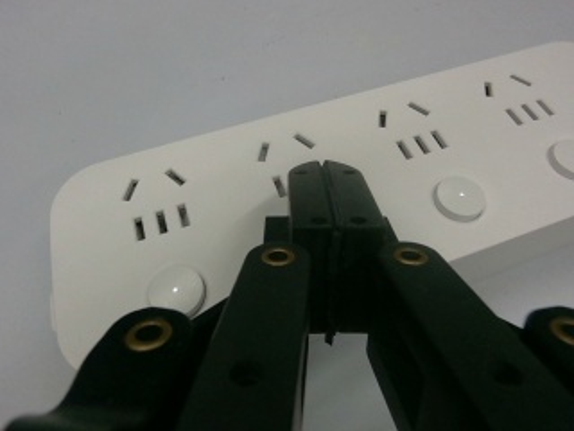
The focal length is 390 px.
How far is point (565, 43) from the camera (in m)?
0.152
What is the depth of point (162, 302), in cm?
9.8
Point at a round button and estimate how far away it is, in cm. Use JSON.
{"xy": [460, 194], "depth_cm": 11.4}
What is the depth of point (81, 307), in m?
0.097
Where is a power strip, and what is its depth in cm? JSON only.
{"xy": [508, 149], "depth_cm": 12.5}
